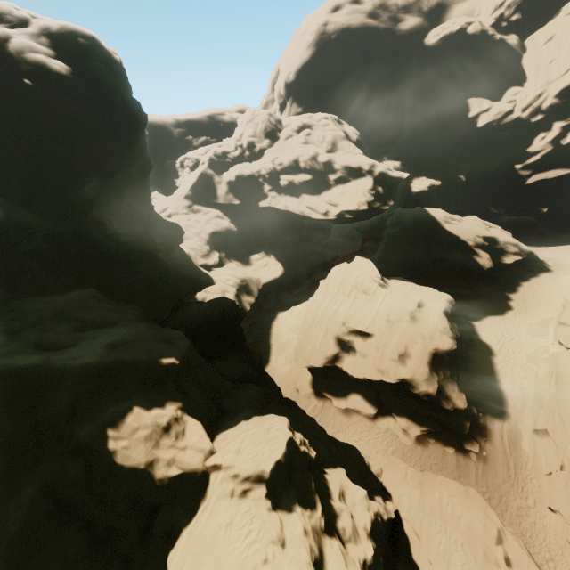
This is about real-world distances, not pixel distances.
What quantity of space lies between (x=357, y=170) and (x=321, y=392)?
3157 cm

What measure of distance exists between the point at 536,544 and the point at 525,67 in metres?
81.4

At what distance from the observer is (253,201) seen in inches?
1954

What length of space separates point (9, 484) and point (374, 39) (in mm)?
98484

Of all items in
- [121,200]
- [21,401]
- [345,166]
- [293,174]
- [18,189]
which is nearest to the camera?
[21,401]

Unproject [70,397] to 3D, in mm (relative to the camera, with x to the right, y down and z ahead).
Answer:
(-9935, 5226, 13219)

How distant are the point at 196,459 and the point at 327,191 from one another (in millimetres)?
38464

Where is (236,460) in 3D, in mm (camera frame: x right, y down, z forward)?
(-2144, 7768, 12586)

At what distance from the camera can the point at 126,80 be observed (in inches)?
1093

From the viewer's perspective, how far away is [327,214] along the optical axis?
40.5 m

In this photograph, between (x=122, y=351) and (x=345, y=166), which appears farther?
(x=345, y=166)

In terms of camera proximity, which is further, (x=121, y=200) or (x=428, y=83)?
(x=428, y=83)

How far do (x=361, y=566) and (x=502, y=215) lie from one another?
77.2 metres

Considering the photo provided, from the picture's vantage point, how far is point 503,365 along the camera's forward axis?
28.3 meters

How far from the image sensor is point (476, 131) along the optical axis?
209 ft

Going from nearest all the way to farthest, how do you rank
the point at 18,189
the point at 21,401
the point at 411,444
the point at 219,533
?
1. the point at 219,533
2. the point at 21,401
3. the point at 18,189
4. the point at 411,444

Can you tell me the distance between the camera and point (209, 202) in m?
51.3

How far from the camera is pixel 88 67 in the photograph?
23.8 metres

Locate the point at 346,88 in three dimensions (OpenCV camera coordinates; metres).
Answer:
(17.01, -53.96, 78.31)

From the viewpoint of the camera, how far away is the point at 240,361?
2298 centimetres

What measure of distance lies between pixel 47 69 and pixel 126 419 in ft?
86.0

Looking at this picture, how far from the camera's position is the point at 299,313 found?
38375 mm

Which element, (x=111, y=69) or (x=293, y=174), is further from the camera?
(x=293, y=174)
